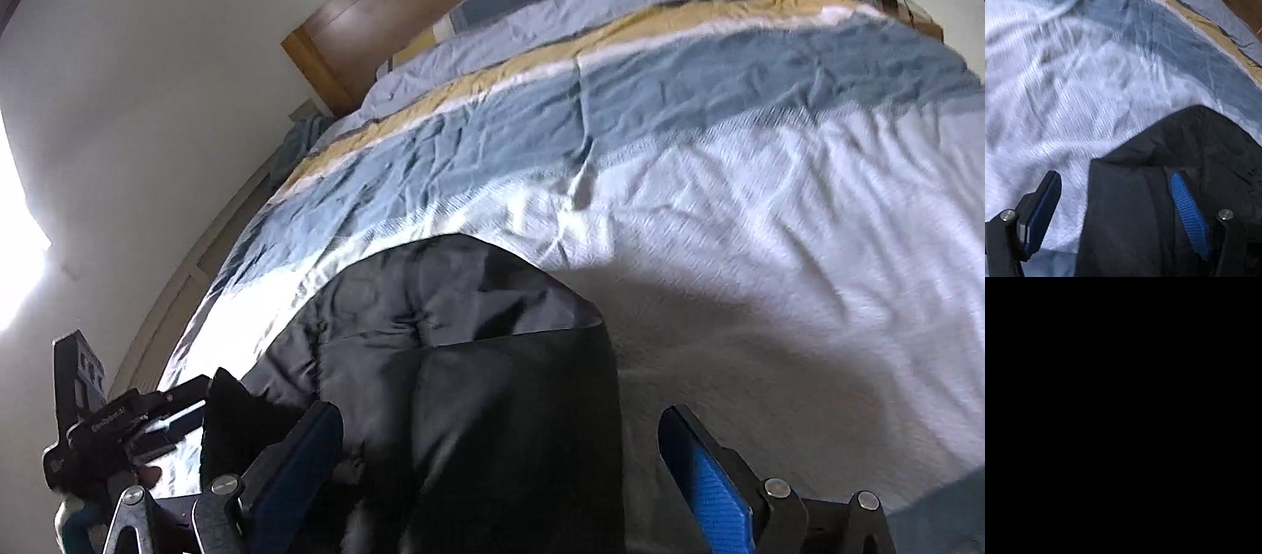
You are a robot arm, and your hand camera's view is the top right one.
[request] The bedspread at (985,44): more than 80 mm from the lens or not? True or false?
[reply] true
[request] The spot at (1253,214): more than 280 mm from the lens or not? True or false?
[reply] false
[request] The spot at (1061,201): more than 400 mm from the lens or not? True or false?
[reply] false
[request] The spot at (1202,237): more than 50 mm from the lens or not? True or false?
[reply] true
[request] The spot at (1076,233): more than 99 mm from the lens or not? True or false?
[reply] true
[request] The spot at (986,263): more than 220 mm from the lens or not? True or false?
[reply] false
